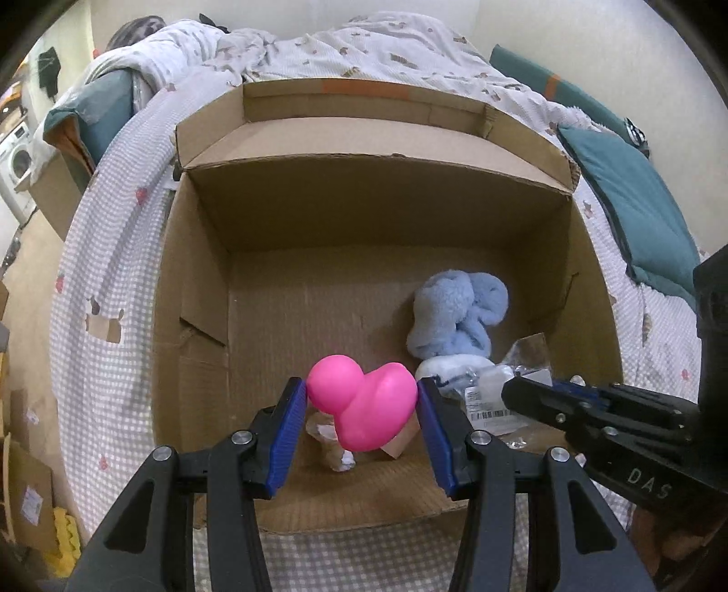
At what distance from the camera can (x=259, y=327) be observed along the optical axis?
20.4 centimetres

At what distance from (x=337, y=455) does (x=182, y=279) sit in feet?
0.45

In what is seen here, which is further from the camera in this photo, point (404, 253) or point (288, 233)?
point (404, 253)

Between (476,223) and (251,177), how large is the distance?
173 mm

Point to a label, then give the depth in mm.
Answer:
(489,405), 145 mm

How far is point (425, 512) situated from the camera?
0.09 meters

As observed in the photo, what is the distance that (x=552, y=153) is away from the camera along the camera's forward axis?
179mm

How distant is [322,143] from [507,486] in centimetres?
18.5

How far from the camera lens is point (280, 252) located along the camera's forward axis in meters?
0.22

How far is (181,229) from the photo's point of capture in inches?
4.81

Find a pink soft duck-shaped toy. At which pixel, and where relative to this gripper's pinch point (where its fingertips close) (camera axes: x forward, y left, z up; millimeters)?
(364, 407), offset (-29, -1, -2)

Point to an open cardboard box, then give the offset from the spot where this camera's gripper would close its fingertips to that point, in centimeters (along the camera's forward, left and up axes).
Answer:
(191, 291), offset (0.7, 9.6, 4.5)

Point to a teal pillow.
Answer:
(632, 213)

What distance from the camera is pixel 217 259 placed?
182 mm

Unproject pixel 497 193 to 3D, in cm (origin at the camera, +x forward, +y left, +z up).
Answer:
(17.0, -9.6, 8.2)

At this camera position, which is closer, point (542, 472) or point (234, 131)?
point (542, 472)

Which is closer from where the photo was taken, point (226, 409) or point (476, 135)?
point (226, 409)

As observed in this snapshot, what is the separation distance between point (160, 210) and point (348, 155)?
0.843ft

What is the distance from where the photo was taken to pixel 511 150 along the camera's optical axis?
0.23 metres

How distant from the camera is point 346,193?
6.52 inches

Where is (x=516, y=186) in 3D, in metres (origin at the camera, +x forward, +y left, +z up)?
(0.162, -0.109, 0.087)
